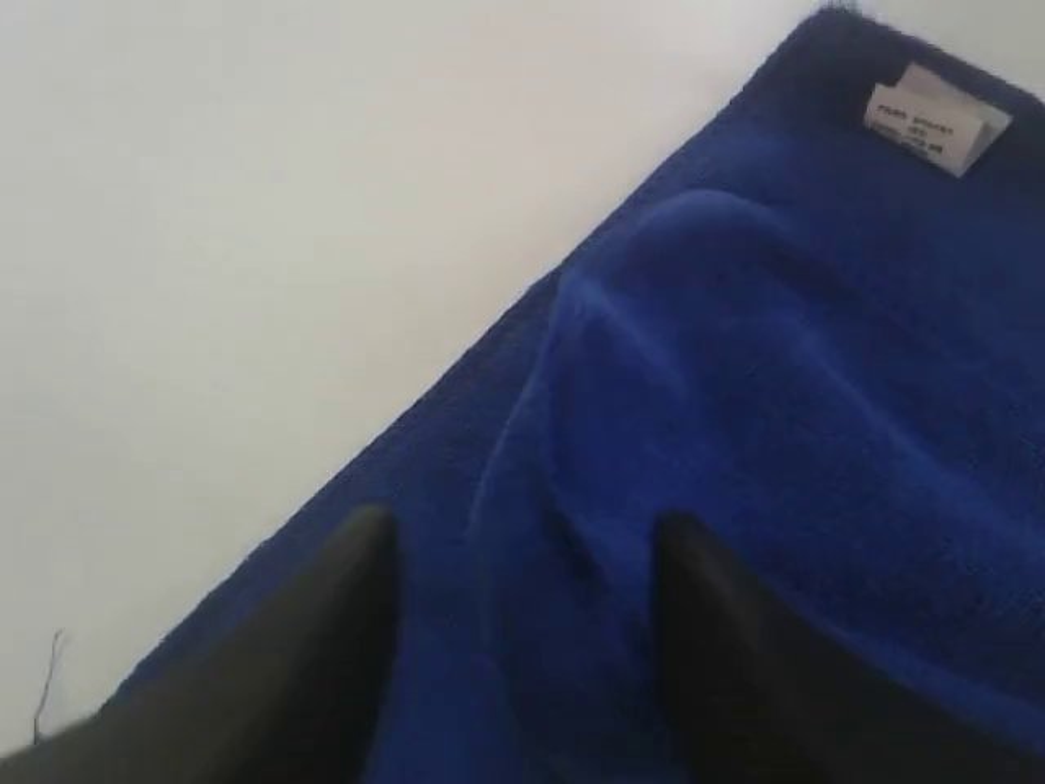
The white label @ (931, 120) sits 18.8 cm from the camera.
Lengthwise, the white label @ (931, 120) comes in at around 2.9 cm.
